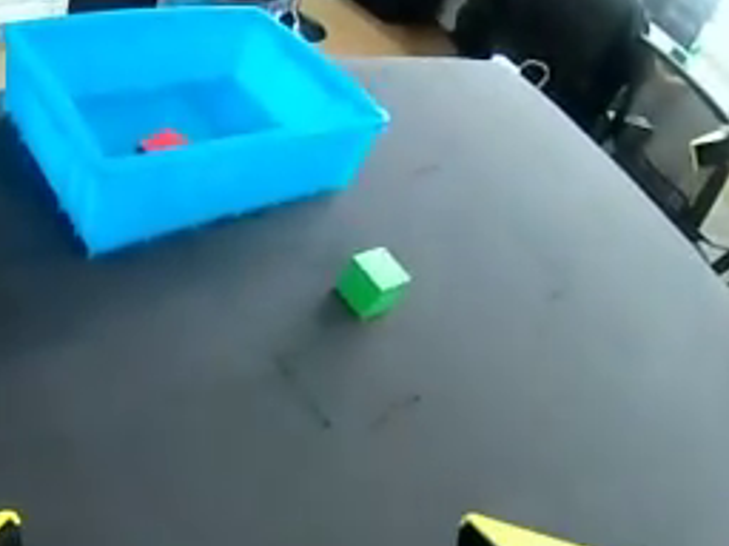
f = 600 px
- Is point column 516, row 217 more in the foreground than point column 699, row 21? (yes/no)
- Yes.
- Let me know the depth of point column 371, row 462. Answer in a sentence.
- That's 310 millimetres.
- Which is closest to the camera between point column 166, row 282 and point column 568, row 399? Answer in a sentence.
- The nearer one is point column 166, row 282.
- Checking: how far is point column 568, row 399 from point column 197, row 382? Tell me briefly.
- 269 millimetres or so.
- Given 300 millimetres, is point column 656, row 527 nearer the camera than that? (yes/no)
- No.
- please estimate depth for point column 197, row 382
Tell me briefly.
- About 295 millimetres.
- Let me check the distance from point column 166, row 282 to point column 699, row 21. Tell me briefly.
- Roughly 2827 millimetres.
